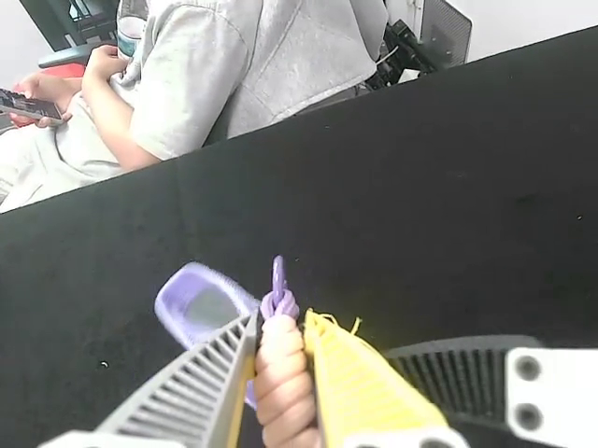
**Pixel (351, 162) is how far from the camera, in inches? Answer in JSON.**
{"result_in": 19.7}

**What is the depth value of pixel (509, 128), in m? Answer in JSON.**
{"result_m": 0.484}

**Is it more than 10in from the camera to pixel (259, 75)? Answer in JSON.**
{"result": true}

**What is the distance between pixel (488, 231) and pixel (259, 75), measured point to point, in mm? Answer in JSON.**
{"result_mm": 411}

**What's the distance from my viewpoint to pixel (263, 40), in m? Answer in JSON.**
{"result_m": 0.624}

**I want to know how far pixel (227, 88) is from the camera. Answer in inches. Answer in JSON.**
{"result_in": 25.4}

